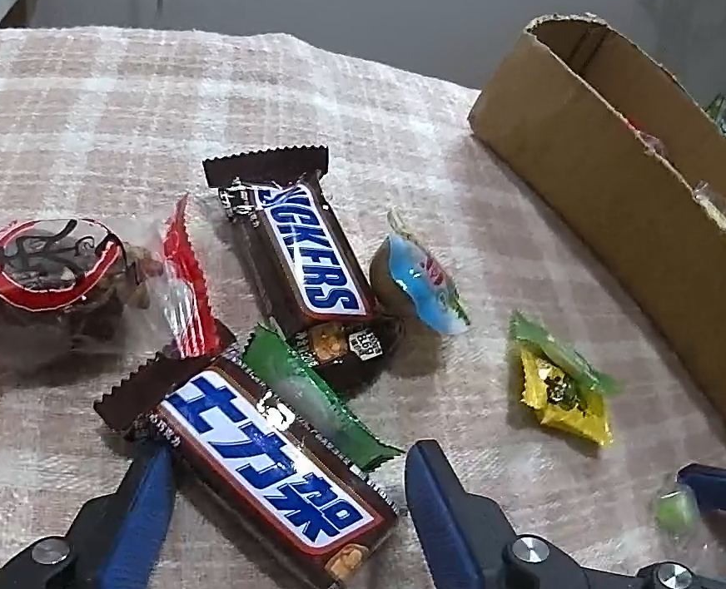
Identify the one closer to the camera: pixel 571,8 or pixel 148,63.
A. pixel 148,63
B. pixel 571,8
Answer: A. pixel 148,63
Given pixel 550,408 and pixel 287,372, return the one farther from the camera.
A. pixel 287,372
B. pixel 550,408
Answer: B. pixel 550,408
What's the additional depth of pixel 465,158 compared with pixel 251,566?
A. 37.6 in
B. 19.0 in
C. 4.9 in
D. 9.6 in
Answer: C. 4.9 in
Give the depth of pixel 551,89 relative to the camera.
A. 36.5 in
B. 79.0 in
C. 16.9 in
D. 7.8 in
Answer: D. 7.8 in
